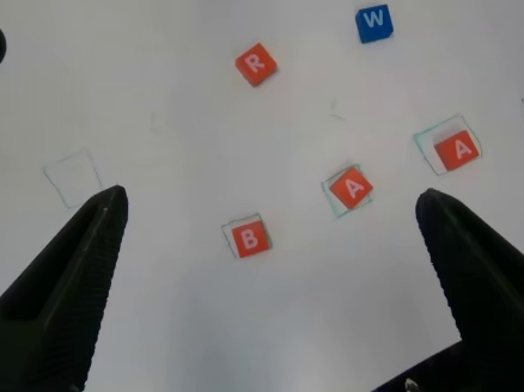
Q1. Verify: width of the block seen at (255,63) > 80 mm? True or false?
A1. False

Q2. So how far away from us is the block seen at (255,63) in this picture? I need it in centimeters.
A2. 38.3 cm

